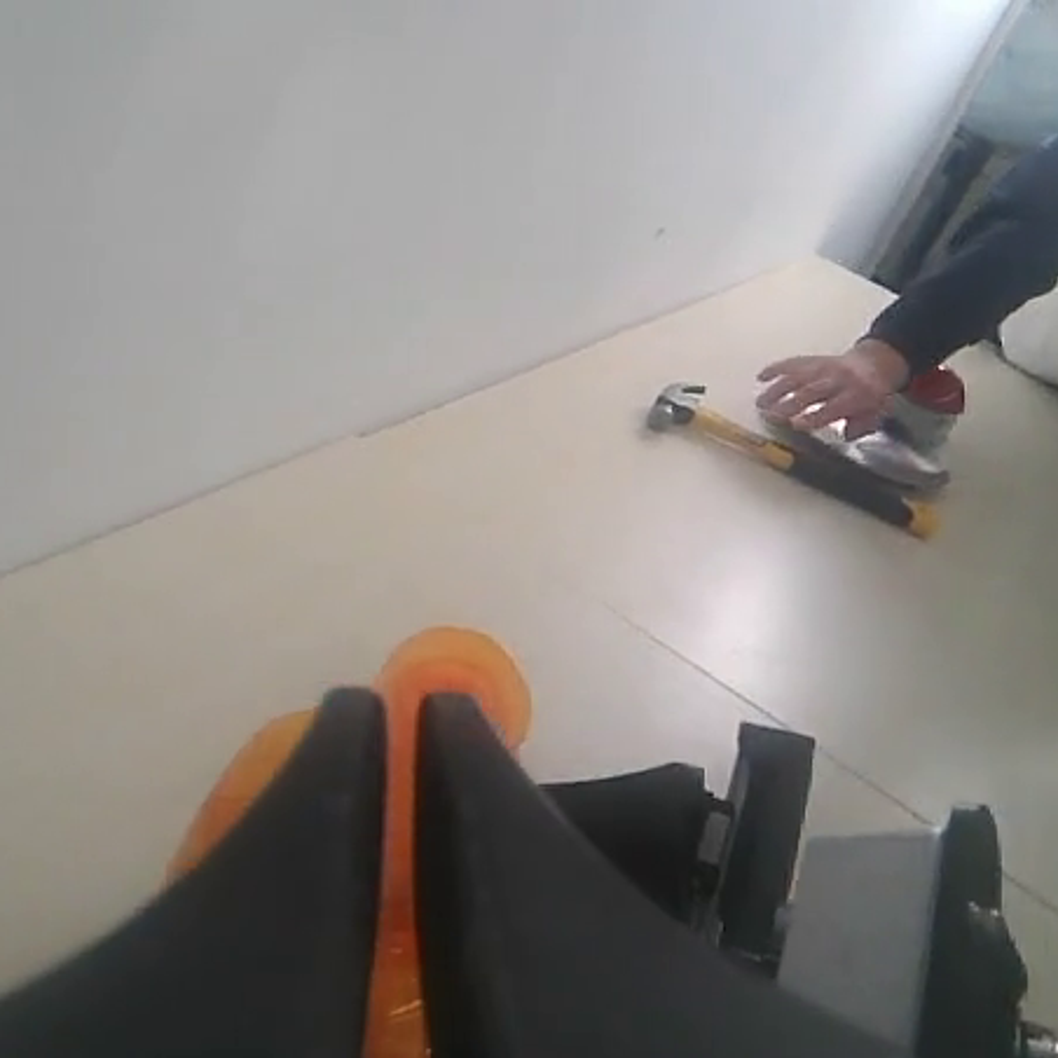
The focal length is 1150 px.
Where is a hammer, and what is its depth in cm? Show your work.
Position in the image: (677, 408)
Opposite edges: (655, 399), (936, 512)
Span in the image = sqrt((936 - 655)^2 + (512 - 399)^2) = 303 px
Real span: about 26.6 cm
Depth = focal length * real span / span in the image = 1150 * 26.6 / 303 = 101.0 cm
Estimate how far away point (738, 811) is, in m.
0.281
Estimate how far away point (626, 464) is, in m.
0.942
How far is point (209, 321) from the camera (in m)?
0.622
